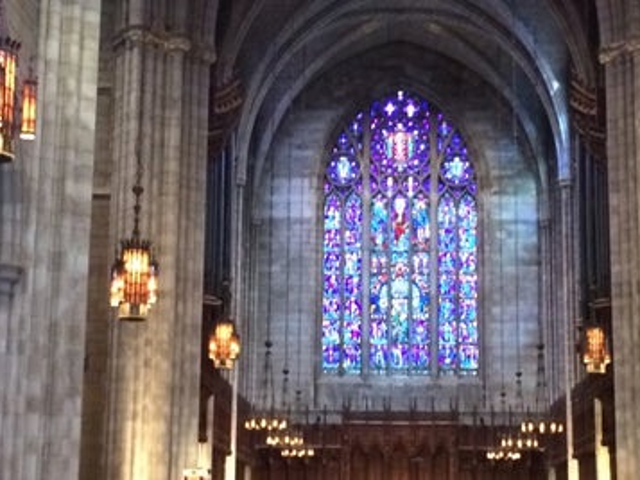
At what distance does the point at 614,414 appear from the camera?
121 ft

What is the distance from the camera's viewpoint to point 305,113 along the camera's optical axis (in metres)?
53.8

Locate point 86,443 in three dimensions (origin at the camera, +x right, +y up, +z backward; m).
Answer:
(-4.63, -4.04, -29.94)

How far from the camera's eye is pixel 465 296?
2070 inches

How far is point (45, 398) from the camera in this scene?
20.3m

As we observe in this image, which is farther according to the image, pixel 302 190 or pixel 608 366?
pixel 302 190

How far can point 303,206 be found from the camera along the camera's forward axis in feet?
174

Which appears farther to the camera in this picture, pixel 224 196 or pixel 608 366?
pixel 224 196

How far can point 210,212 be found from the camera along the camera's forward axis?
4069 cm

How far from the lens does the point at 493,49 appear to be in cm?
5020

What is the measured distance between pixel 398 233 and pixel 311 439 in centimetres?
816

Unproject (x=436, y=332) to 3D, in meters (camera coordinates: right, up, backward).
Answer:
(4.05, -3.21, -52.03)

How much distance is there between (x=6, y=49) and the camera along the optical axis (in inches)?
672

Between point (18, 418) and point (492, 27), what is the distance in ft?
101

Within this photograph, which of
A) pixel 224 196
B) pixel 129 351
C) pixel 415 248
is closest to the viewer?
pixel 129 351

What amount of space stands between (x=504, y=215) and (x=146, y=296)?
94.2 ft

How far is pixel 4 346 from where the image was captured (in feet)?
63.7

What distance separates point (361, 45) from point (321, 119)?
320 centimetres

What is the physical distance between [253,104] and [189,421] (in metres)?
17.9

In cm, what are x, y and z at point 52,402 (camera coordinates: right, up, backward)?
(-362, -220, -2045)

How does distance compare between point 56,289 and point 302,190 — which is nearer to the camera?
point 56,289

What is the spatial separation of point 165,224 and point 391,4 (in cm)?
1917

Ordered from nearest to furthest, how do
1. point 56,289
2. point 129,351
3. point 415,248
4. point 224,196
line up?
1. point 56,289
2. point 129,351
3. point 224,196
4. point 415,248
